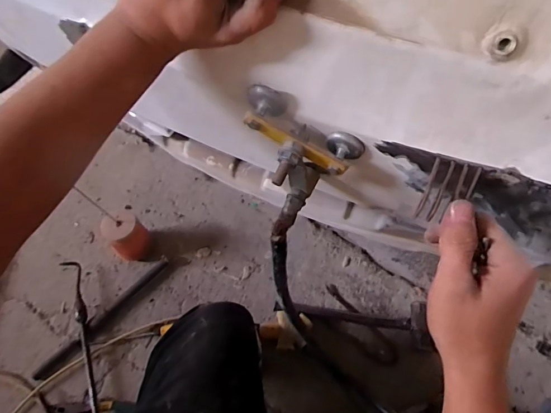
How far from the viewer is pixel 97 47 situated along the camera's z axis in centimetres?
29.2

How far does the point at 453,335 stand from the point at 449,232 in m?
0.071

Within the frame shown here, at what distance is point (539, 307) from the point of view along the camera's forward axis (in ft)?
3.213

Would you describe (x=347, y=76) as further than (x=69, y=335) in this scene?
No

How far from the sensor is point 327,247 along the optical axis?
1.040m

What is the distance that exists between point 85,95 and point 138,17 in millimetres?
69

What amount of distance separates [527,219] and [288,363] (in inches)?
25.60

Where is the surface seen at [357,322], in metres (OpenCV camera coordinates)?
(0.190, 0.271, 0.942)

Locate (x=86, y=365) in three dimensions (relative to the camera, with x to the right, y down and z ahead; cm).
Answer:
(-40.8, 34.5, 87.7)

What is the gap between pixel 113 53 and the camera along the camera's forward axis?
0.296 m

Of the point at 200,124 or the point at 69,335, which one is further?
the point at 69,335

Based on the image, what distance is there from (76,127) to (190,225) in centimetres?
80.0

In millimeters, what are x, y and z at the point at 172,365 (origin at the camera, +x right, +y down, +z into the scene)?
(-160, 248, 632)

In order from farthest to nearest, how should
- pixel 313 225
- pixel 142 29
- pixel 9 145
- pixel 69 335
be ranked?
pixel 313 225 > pixel 69 335 > pixel 142 29 > pixel 9 145

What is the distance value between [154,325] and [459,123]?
819 millimetres

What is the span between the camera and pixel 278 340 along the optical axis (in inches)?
35.40

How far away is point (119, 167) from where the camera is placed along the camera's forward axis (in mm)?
1161

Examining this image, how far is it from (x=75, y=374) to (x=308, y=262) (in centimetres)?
57.7

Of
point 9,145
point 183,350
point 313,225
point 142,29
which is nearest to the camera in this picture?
point 9,145

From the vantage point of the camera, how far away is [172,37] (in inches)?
11.74

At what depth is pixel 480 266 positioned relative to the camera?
28.4cm

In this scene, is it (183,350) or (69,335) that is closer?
(183,350)

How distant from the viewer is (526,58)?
258 mm
